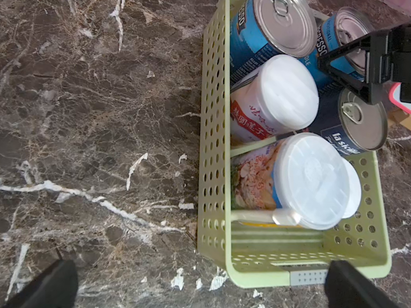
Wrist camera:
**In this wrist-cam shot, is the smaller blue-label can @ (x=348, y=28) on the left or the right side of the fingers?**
right

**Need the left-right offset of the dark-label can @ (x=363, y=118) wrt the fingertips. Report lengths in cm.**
right by 17.6

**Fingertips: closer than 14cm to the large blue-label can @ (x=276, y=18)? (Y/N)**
N

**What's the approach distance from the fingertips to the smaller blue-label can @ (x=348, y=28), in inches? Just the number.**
10.5

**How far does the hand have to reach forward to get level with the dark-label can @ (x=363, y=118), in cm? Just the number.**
19.5

